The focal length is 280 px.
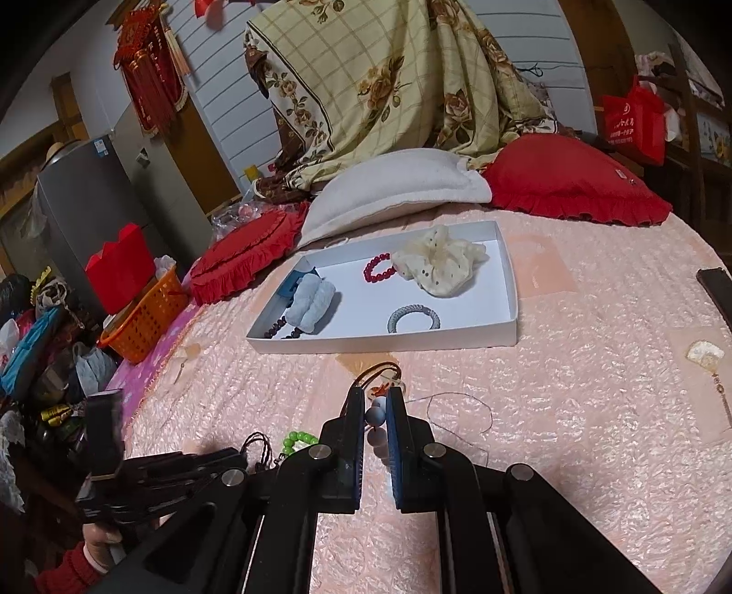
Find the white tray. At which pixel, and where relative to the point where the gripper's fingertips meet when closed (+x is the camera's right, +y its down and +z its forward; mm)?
(389, 341), offset (20, -20, 154)

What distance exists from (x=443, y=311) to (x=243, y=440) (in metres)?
0.27

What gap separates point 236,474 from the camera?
0.215ft

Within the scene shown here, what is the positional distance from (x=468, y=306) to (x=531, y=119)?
95.6 cm

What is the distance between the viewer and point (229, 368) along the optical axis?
1.268 feet

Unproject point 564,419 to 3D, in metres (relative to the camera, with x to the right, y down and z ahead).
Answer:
(0.154, 0.074, 0.174)

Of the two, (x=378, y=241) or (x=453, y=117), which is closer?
(x=378, y=241)

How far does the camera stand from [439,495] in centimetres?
6.7

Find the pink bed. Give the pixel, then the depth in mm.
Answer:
(571, 389), 188 mm

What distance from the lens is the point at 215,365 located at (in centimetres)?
40.5

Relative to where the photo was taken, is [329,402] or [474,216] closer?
[329,402]

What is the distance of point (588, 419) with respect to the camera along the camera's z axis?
6.43 inches

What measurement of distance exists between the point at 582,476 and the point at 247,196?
1.32 metres

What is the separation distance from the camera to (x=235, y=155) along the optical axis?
1.16 metres

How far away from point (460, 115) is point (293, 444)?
1046 mm

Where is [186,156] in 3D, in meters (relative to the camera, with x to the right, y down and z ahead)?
(-1.034, -0.959, 1.145)

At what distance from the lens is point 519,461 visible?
16.9cm

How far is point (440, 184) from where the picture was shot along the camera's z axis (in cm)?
44.7

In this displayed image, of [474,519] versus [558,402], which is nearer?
[474,519]
